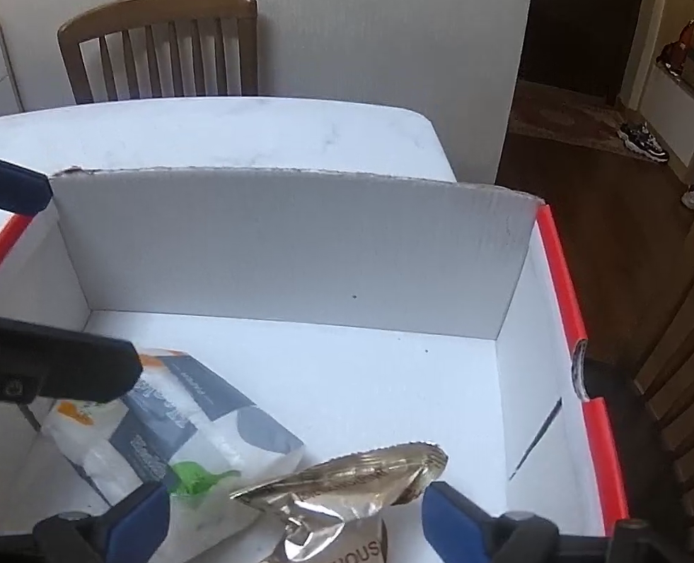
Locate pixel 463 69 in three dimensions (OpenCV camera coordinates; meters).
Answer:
(0.284, -0.516, 1.177)

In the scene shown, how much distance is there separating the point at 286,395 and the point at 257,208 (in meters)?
0.105

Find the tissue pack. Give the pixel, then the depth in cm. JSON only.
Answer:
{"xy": [197, 430], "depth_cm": 21.2}

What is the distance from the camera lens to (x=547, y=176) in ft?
6.651

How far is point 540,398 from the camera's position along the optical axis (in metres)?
0.228

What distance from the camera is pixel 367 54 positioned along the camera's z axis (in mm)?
1161

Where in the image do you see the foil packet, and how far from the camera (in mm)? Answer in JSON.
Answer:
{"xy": [346, 536], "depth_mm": 186}

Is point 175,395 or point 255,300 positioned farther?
point 255,300

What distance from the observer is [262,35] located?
1.129m

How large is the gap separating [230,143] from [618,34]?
9.225 ft

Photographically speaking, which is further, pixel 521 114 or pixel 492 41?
pixel 521 114

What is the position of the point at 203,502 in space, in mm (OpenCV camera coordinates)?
(-59, 90, 196)

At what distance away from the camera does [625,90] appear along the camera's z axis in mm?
2577

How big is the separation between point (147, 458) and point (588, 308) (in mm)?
1511

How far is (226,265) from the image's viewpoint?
11.91 inches

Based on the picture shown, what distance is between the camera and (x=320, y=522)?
189 mm

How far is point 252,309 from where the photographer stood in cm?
32.4

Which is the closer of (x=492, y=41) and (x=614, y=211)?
(x=492, y=41)

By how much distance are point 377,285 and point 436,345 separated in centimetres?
5.5
